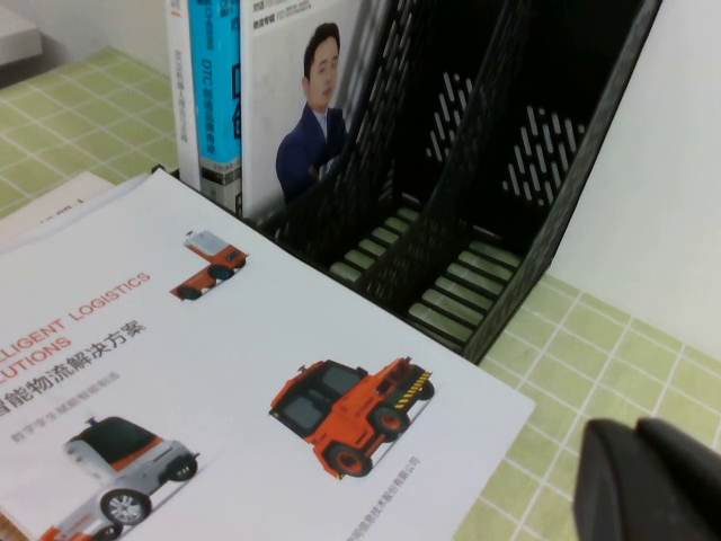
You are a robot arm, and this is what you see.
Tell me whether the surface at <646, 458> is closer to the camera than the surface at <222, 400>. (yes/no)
Yes.

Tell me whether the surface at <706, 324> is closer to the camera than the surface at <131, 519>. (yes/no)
No.

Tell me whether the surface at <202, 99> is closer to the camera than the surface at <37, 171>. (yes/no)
Yes.

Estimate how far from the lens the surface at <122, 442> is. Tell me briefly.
Approximately 32.5 cm.

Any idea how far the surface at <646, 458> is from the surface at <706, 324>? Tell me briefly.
Estimated: 55.1 cm.

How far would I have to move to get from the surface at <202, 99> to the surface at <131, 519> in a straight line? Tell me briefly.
Around 25.8 cm, point to point.

